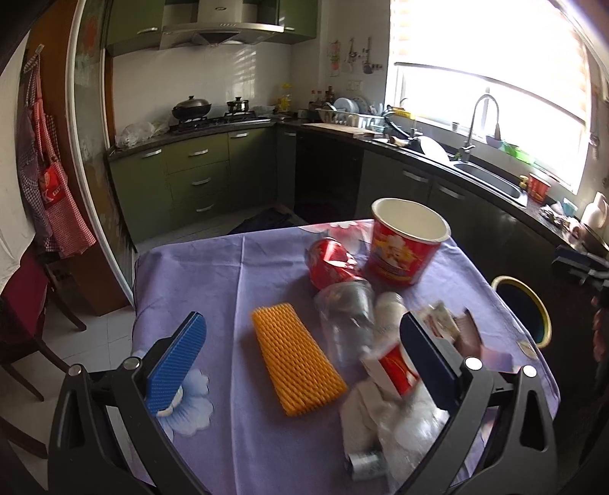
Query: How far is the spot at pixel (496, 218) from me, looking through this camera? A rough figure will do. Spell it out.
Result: sixty-four centimetres
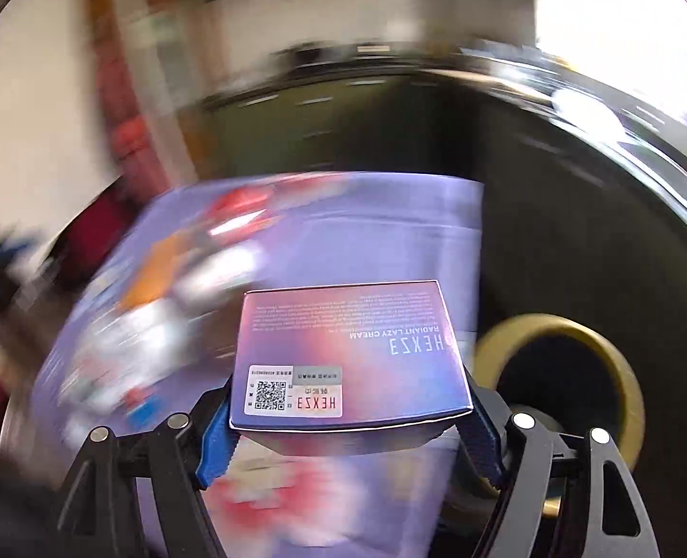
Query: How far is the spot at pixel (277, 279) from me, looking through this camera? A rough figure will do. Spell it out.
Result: thirty-five centimetres
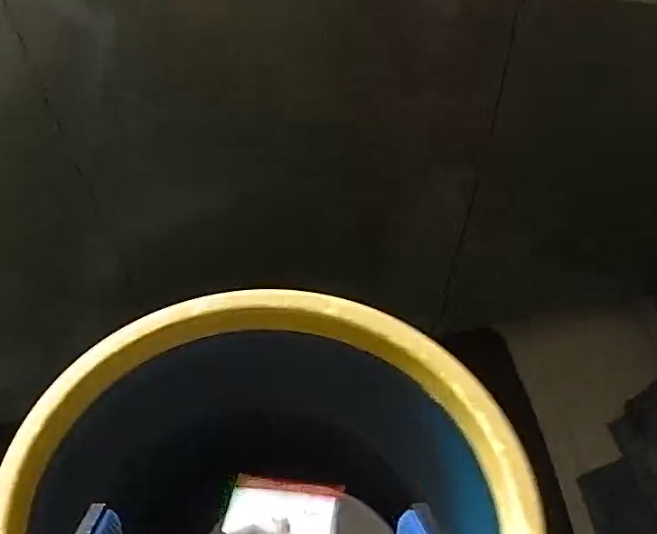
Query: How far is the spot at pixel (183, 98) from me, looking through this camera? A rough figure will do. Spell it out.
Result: forty-four centimetres
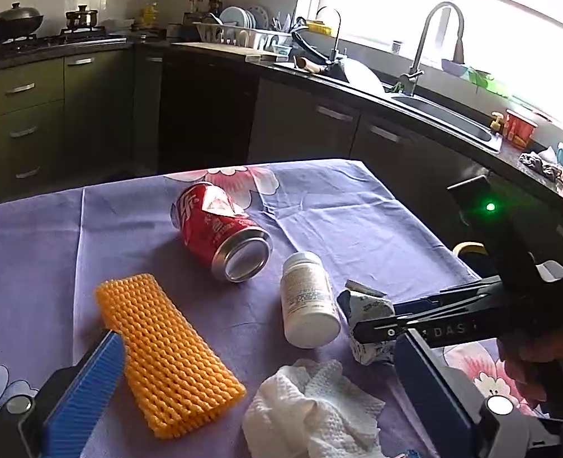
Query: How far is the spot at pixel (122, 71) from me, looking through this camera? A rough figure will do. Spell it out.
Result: one hundred fifty-three centimetres
